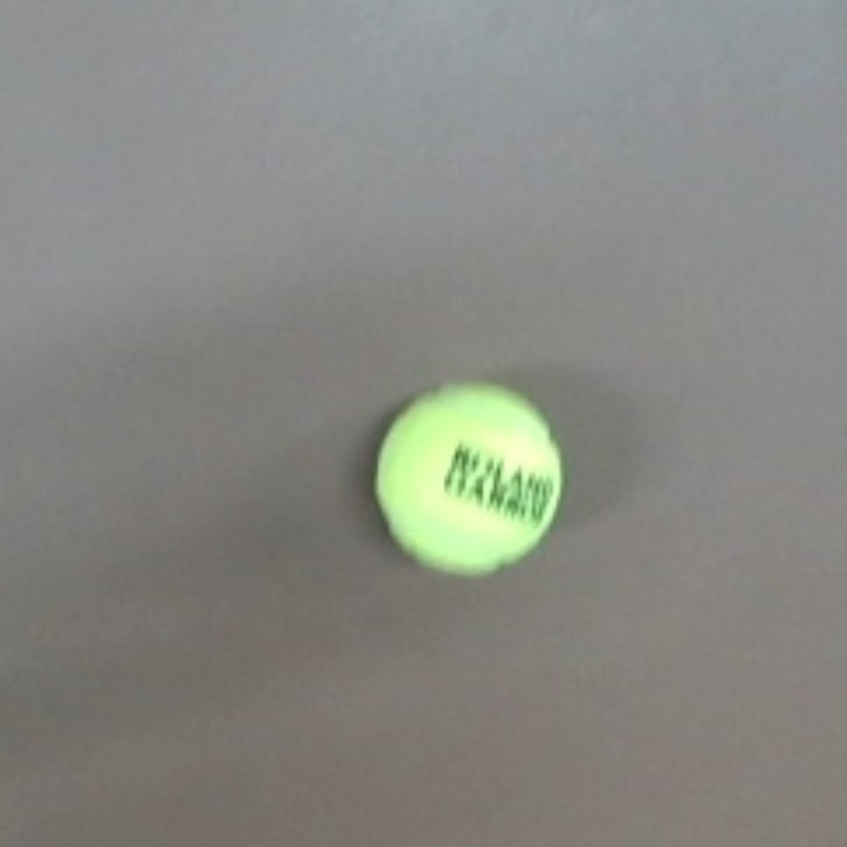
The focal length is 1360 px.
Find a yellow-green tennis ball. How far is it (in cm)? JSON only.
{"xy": [467, 460], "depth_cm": 48.7}
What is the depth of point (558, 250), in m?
0.518
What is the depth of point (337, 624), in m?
0.562
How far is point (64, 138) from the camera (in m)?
0.500
